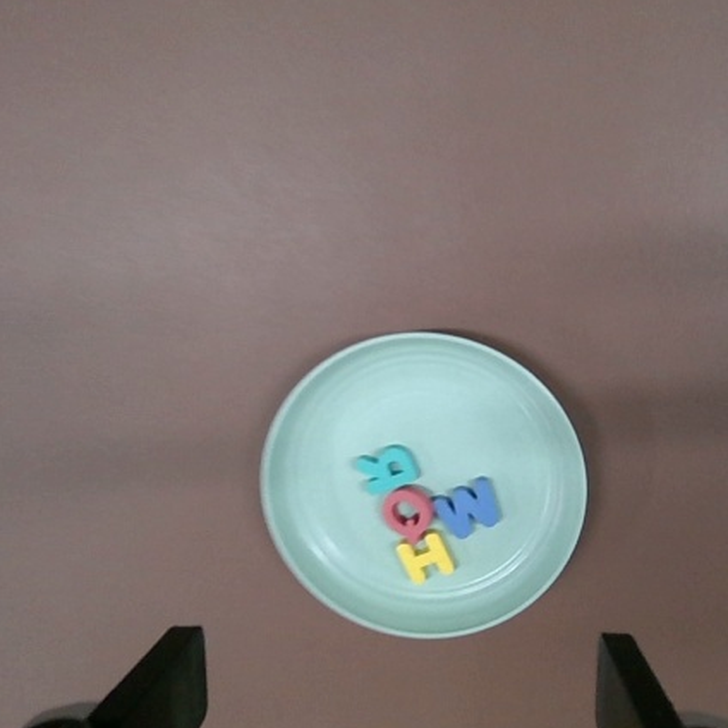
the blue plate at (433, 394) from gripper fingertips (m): 0.263
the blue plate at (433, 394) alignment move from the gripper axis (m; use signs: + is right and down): (0.003, -0.053)
